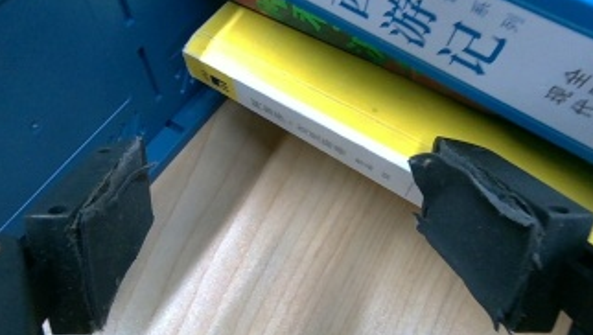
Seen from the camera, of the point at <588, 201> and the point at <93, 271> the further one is the point at <588, 201>.
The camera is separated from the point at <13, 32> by 8.7 cm.
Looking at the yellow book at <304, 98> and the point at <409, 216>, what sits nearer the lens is the yellow book at <304, 98>.
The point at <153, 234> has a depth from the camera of 14.4 cm.
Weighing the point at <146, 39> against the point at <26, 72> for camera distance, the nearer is the point at <26, 72>.
